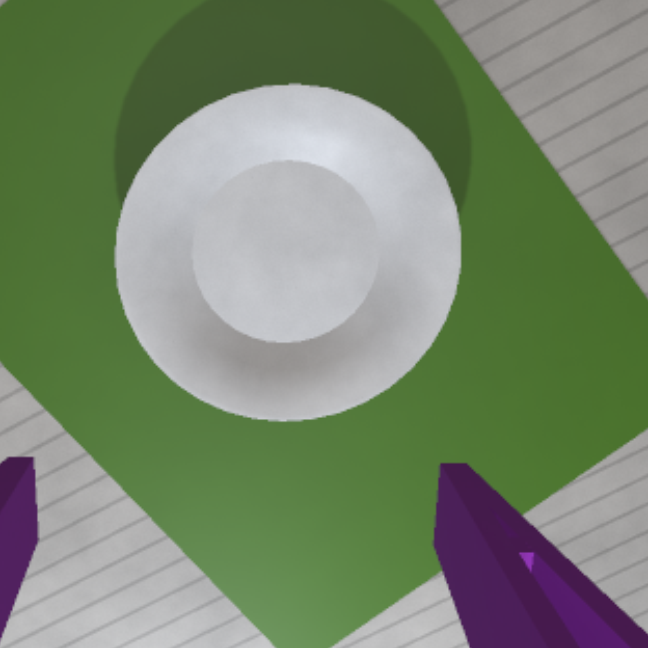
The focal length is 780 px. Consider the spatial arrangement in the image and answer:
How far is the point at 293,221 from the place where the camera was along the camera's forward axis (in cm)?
38.3

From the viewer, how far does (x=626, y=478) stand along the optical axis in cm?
45.8

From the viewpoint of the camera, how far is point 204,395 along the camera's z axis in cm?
38.9

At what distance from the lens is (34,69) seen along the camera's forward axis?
34.7 cm

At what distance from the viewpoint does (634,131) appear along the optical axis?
39.5 centimetres

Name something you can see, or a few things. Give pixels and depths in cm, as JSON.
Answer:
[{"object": "plate", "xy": [287, 252], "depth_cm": 38.8}]

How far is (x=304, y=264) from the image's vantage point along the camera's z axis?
391 mm

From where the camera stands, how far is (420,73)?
0.372 m
